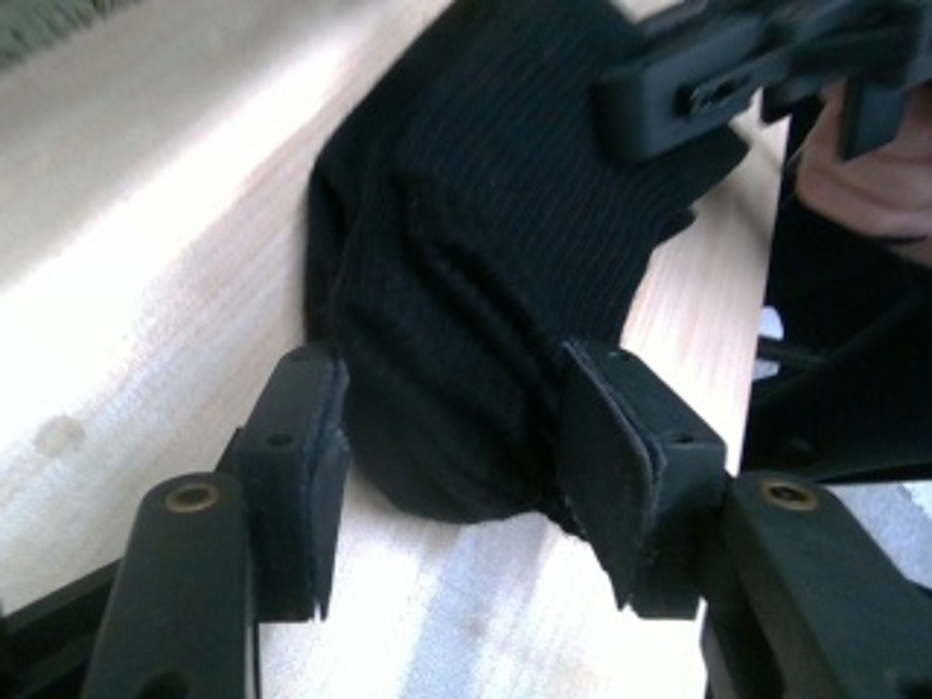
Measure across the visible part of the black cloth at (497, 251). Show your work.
True span ≈ 7.3 cm
Opposite edges: (317, 169), (624, 310)
Span in the image = √((624 − 317)² + (310 − 169)²) = 338 px
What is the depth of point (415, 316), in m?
0.098
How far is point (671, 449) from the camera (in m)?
0.069
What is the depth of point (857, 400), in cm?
34.5
